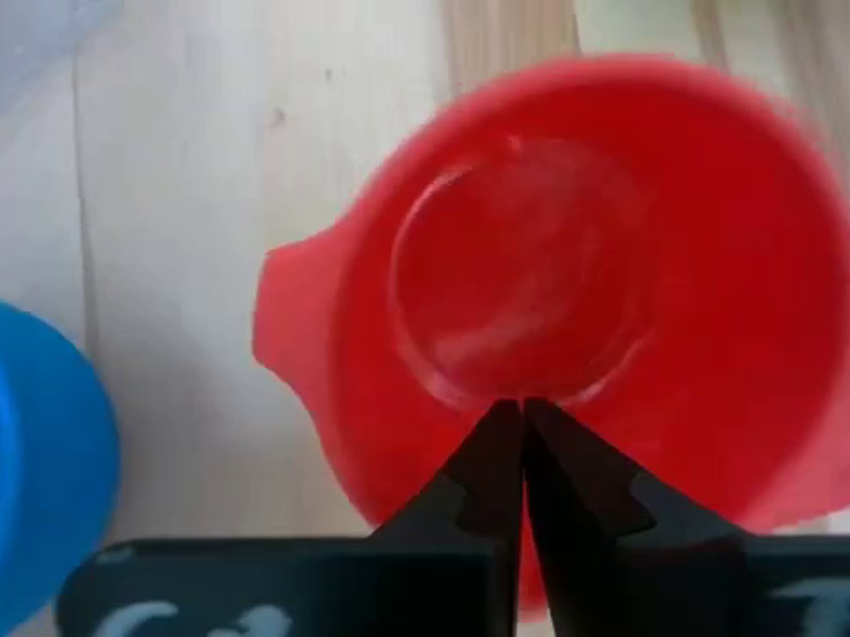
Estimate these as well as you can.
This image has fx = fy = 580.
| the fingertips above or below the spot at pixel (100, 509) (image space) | above |
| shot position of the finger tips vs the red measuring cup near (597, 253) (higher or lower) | lower |
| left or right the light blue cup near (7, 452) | left |
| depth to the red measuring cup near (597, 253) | 14 centimeters |
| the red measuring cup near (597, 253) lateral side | right |
